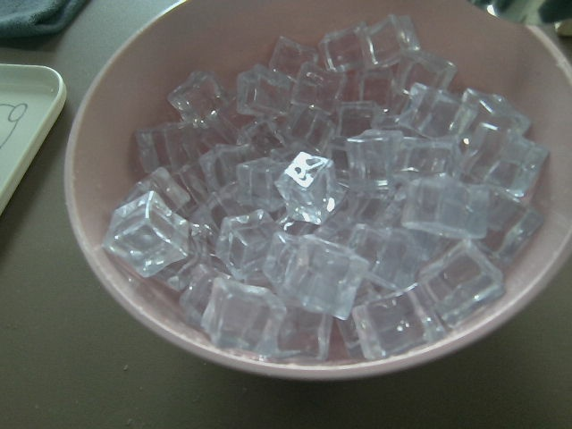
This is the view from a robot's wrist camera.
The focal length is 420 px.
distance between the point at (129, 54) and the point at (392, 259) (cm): 15
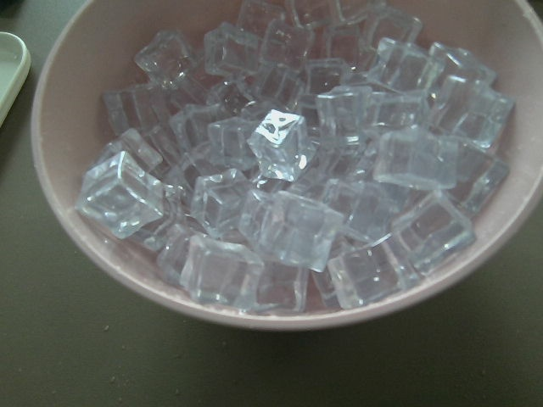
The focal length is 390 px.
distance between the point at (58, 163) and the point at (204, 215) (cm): 6
